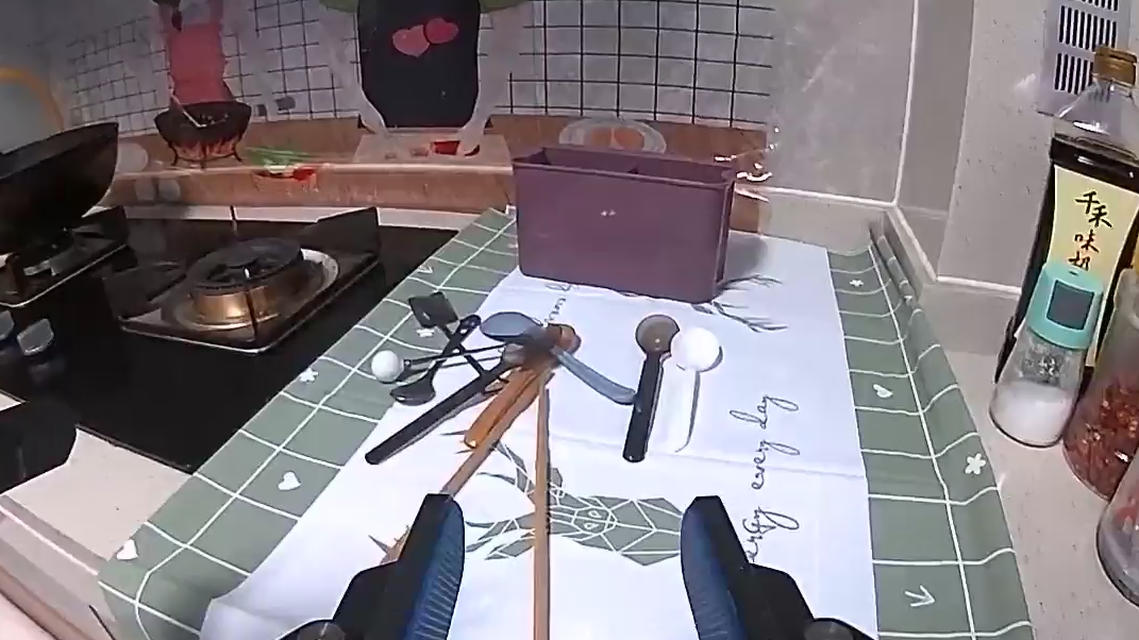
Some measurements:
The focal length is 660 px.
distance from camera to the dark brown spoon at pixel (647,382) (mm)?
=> 435 mm.
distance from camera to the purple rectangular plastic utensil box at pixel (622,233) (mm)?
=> 537 mm.
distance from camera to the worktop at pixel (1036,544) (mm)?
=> 287 mm.
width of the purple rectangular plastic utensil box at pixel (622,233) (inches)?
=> 7.3 in.
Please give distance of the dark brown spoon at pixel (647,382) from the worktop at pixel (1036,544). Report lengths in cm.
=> 27.1 cm.
